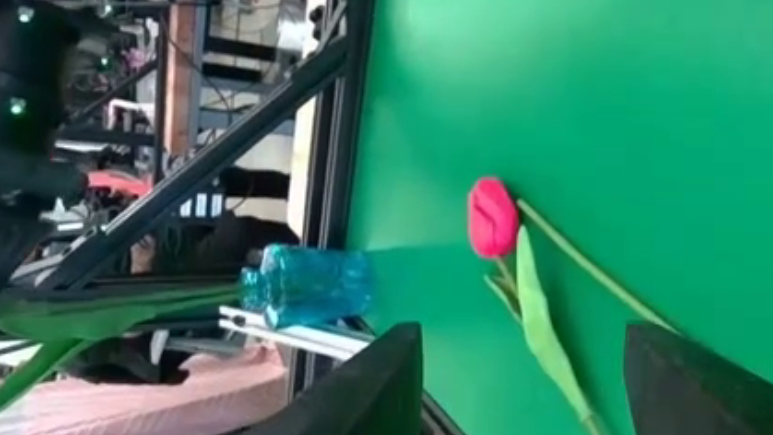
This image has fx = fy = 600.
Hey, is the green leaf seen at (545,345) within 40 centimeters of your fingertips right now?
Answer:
Yes
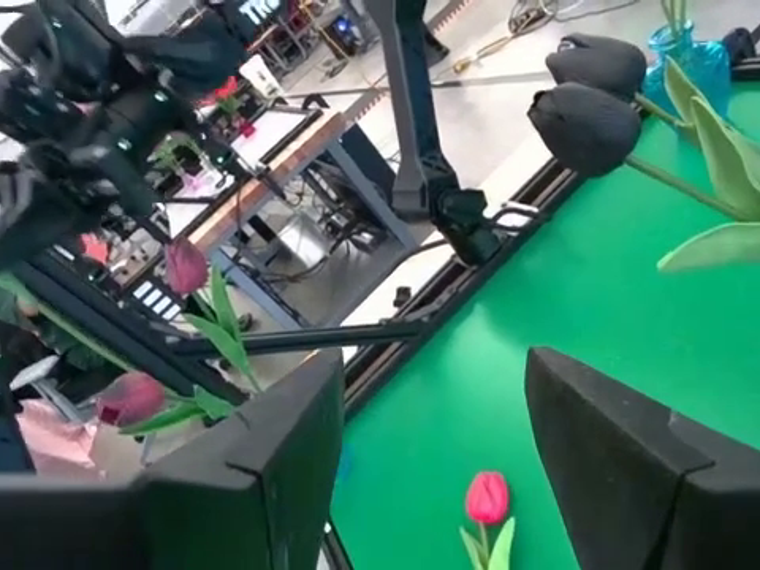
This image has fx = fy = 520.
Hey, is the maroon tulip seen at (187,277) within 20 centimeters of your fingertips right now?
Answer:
No
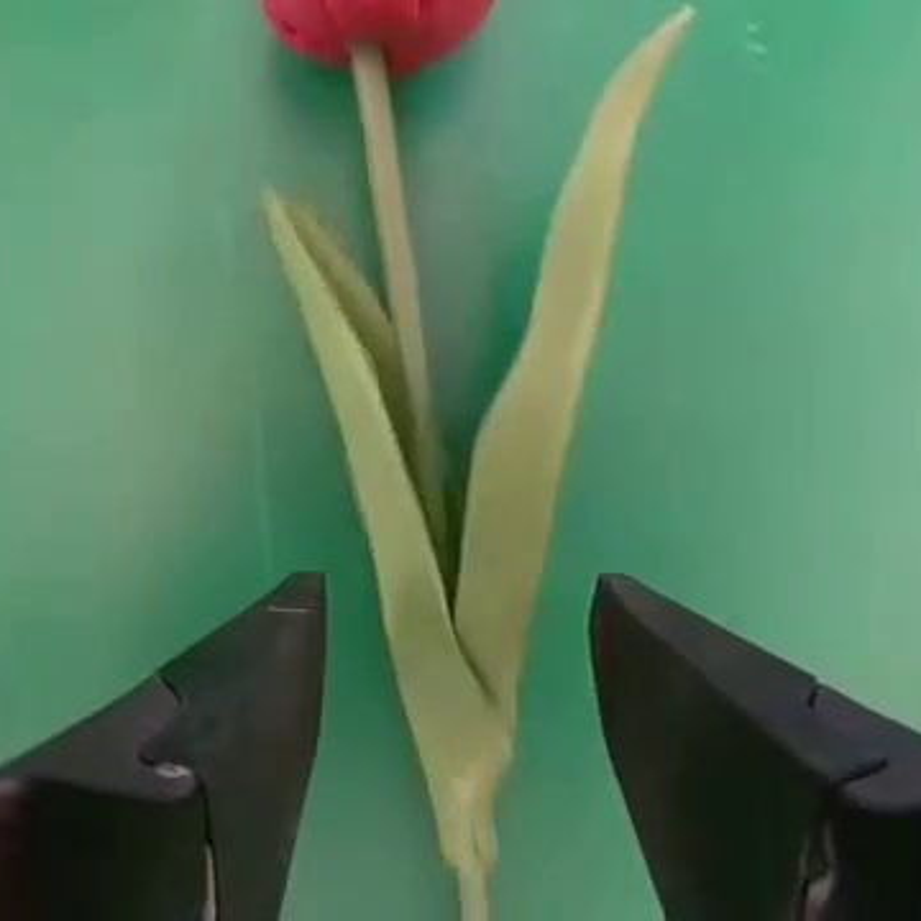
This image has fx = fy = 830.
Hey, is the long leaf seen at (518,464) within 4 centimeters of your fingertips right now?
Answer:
Yes
